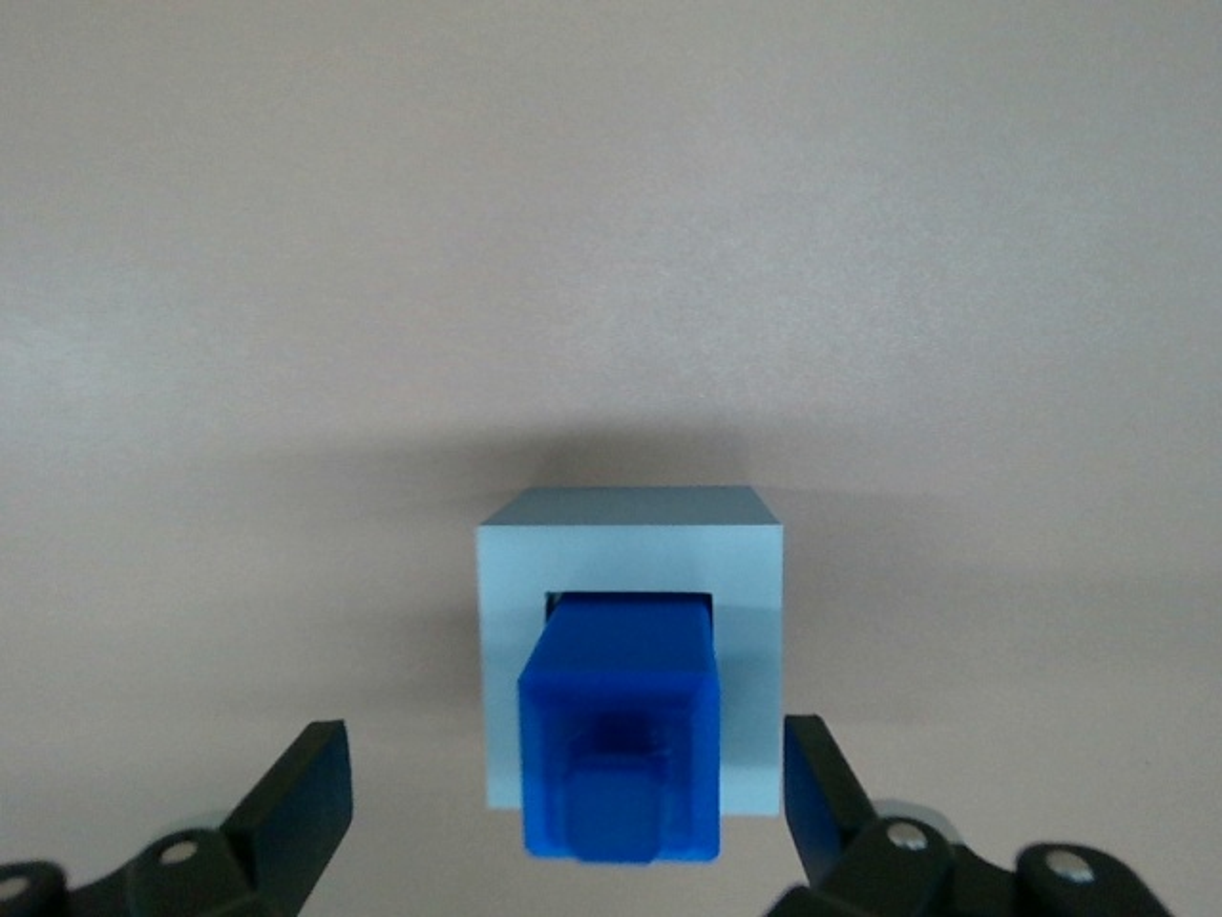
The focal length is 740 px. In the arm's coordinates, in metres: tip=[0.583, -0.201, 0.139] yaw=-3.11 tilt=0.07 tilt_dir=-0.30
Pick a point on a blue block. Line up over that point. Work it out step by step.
Blue block: pixel (617, 686)
Going straight down, the gripper lands at: (579, 692)
Gap right in the image ~ 0.009 m
Gap up in the image ~ 0.001 m
Image right, in the arm's axes = (cos(yaw), sin(yaw)) = (cos(-3.11), sin(-3.11)) = (-1.000, -0.032)
Image up, in the arm's axes = (-sin(yaw), cos(yaw)) = (0.032, -1.000)
Move = gap right * image right + gap up * image up = 0.009 * (-1.000, -0.032) + 0.001 * (0.032, -1.000) = (-0.009, -0.001) m
New position = tip + move = (0.583, -0.201) + (-0.009, -0.001) = (0.574, -0.202) m
Distance to move = sqrt((-0.009)**2 + (-0.001)**2) = 0.009 m
Lined up before moving (within 0.02 m)? 0.009 < 0.02, so yes
